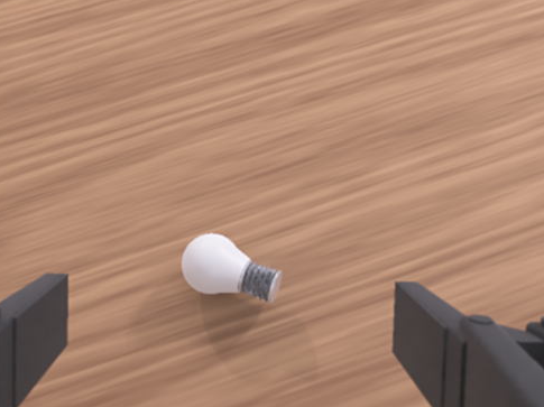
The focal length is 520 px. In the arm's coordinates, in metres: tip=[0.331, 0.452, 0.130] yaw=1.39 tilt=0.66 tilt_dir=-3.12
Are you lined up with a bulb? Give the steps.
Bulb: at (227, 269)
Spot straight below the gripper: (267, 393)
Gap right in the image ≈ -0.016 m
Gap up in the image ≈ 0.051 m
Image right, in the arm's axes = (cos(yaw), sin(yaw)) = (cos(1.39), sin(1.39)) = (0.180, 0.984)
Image up, in the arm's axes = (-sin(yaw), cos(yaw)) = (-0.984, 0.180)
Move = gap right × image right + gap up × image up = -0.016 × (0.180, 0.984) + 0.051 × (-0.984, 0.180) = (-0.053, -0.007) m
Target = tip + move = (0.331, 0.452) + (-0.053, -0.007) = (0.278, 0.445) m
Length of the move = √((-0.053)² + (-0.007)²) = 0.053 m
Lined up (within 0.02 m)? 0.053 ≥ 0.02, so no
